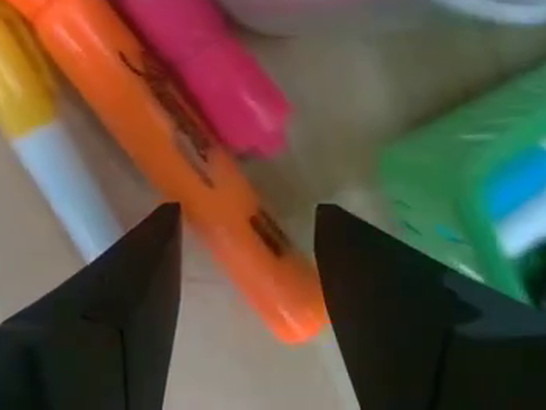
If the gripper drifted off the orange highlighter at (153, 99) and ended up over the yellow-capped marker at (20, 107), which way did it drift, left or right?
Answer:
left
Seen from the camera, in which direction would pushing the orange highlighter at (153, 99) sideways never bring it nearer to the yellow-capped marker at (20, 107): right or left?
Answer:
right
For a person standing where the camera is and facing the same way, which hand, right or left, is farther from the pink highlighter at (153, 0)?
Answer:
right
